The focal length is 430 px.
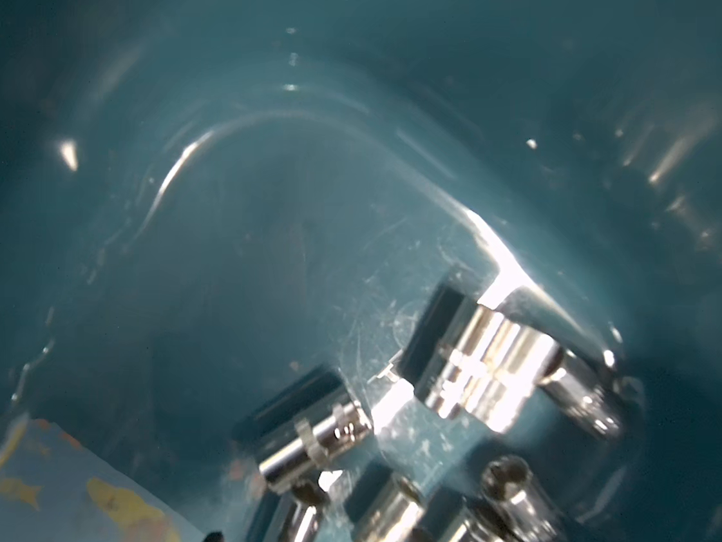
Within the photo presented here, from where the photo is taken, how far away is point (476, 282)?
0.105m

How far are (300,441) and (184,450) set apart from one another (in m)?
0.028

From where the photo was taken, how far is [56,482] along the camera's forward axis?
96mm

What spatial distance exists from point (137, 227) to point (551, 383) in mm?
100

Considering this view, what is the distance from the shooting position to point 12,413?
0.298 ft

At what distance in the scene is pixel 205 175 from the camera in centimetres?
8.8

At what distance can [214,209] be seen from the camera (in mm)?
90

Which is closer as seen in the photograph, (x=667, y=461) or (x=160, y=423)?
(x=160, y=423)

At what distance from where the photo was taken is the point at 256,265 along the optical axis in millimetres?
94

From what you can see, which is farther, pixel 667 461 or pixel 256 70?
pixel 667 461

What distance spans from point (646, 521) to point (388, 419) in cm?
7.4

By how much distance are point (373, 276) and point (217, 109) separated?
47 millimetres

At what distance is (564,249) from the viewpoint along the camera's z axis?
10.6 centimetres

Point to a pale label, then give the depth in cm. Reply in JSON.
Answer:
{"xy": [82, 515], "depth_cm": 9.8}

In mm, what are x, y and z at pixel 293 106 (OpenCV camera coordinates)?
(-14, -32, 88)

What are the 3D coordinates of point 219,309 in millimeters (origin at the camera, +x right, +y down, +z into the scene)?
(-32, 8, 95)

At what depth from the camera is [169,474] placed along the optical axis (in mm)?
101
